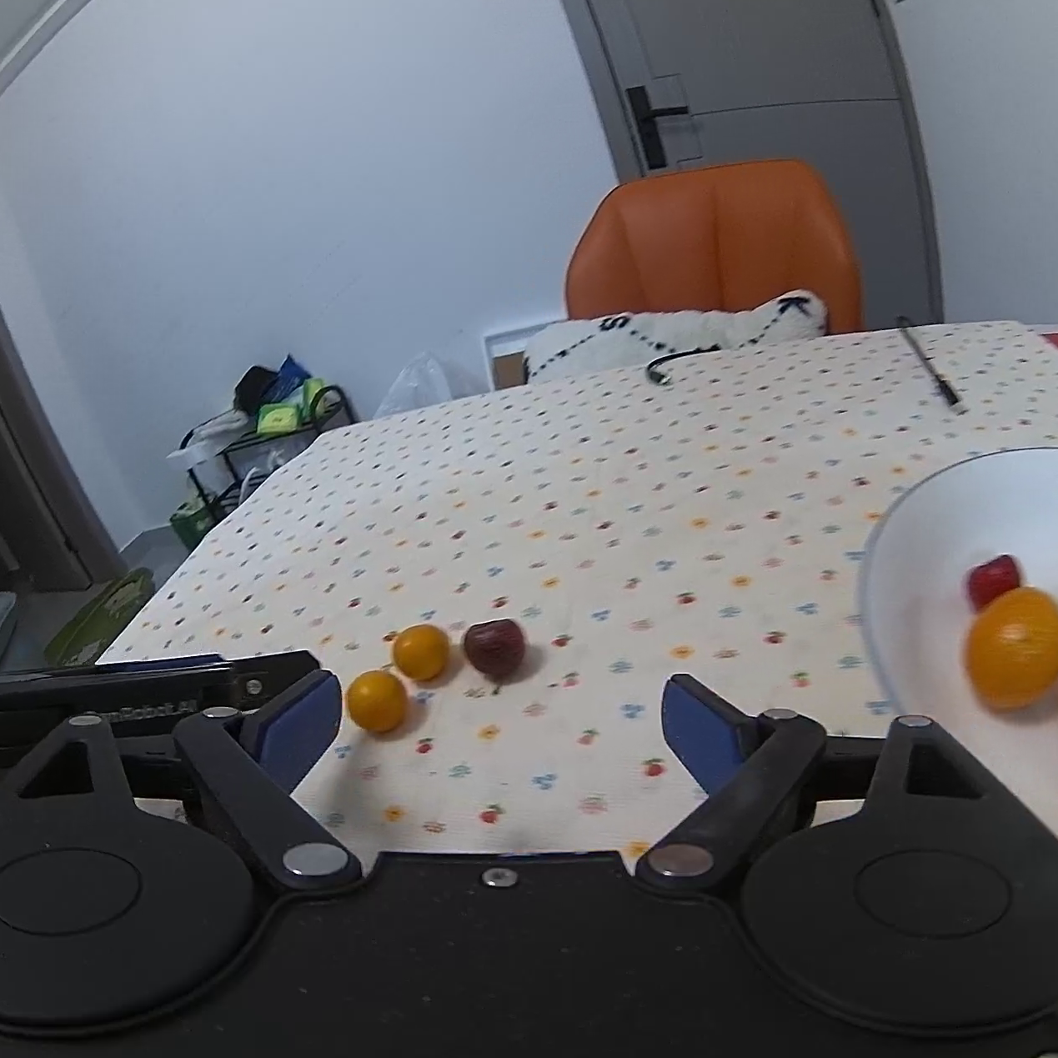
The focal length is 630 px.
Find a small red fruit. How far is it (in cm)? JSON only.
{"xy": [993, 576], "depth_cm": 16.9}
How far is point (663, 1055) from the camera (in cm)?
3.3
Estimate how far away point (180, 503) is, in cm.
242.7
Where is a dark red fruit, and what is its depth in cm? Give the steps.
Position in the image: (495, 645)
Endpoints: (489, 620), (501, 682)
Span in the image = √((501 - 489)² + (682 - 620)²) = 63 px
True span ≈ 2.6 cm
Depth = focal length × true span / span in the image = 630 × 2.6 / 63 = 26.0 cm
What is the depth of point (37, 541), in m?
2.469
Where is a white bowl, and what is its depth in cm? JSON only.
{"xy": [900, 516], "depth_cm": 19.9}
